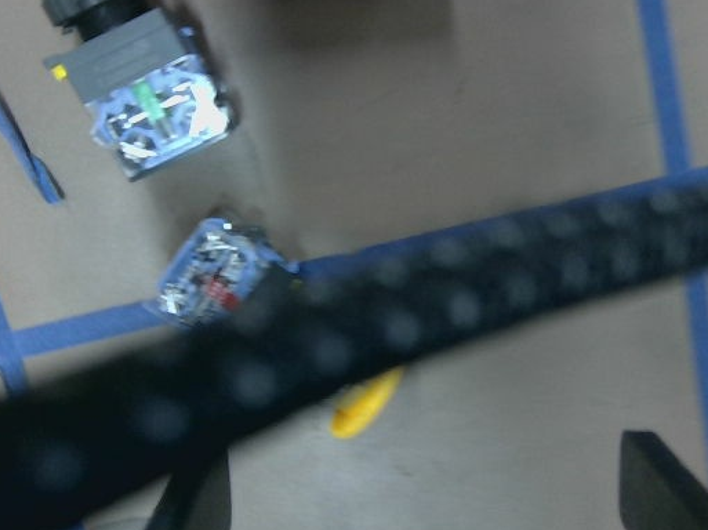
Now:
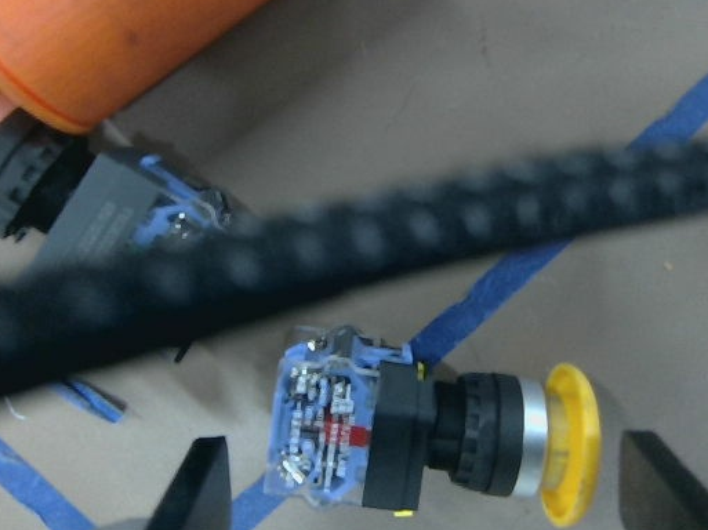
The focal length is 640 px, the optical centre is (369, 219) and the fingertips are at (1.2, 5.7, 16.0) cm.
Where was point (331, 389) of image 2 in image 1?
[229, 259]
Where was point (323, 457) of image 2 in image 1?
[198, 302]
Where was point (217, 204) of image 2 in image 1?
[216, 90]
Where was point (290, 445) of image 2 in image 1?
[179, 282]
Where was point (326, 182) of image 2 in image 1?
[300, 119]
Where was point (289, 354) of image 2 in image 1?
[209, 221]
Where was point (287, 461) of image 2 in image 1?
[170, 293]
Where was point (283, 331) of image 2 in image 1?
[212, 206]
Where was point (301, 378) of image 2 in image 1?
[211, 241]
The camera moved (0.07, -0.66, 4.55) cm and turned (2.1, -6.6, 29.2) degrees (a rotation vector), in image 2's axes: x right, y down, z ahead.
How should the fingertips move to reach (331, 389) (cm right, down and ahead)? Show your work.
In image 1: (229, 259)
Lens distortion: small
Without the rotation = (229, 259) rotated by (-2.1, 6.6, -29.2) degrees = (344, 325)
Disparity in y = 325 - 389 = -64 px
Pixels from centre = 325 - 219 = 106 px
Depth = (focal length × move down - pixels from centre × move ahead) / disparity = (640 × (-0.66) - 106 × 4.55) / (-64) = (-422.4 - 482.3) / (-64) = -904.7 / (-64) = 14.1 cm
Right of the camera = (x - centre x) × depth / focal length = (331 - 369) × 14.1 / 640 = -0.8 cm
Down from the camera = (y - centre y) × depth / focal length = (389 - 219) × 14.1 / 640 = 3.7 cm
From the fingertips = (right, down, depth) - fingertips = (-0.8, 3.7, 14.1) - (1.2, 5.7, 16.0) = (-2.0, -2.0, -1.9) cm
Between the fingers? no
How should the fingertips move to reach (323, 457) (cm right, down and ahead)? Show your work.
In image 1: (198, 302)
Lens distortion: small
Without the rotation = (198, 302) rotated by (-2.1, 6.6, -29.2) degrees = (338, 377)
Disparity in y = 377 - 457 = -80 px
Pixels from centre = 377 - 219 = 158 px
Depth = (focal length × move down - pixels from centre × move ahead) / disparity = (640 × (-0.66) - 158 × 4.55) / (-80) = (-422.4 - 718.9) / (-80) = -1141.3 / (-80) = 14.3 cm
Right of the camera = (x - centre x) × depth / focal length = (323 - 369) × 14.3 / 640 = -1.0 cm
Down from the camera = (y - centre y) × depth / focal length = (457 - 219) × 14.3 / 640 = 5.3 cm
From the fingertips = (right, down, depth) - fingertips = (-1.0, 5.3, 14.3) - (1.2, 5.7, 16.0) = (-2.2, -0.4, -1.7) cm
Between the fingers? maybe
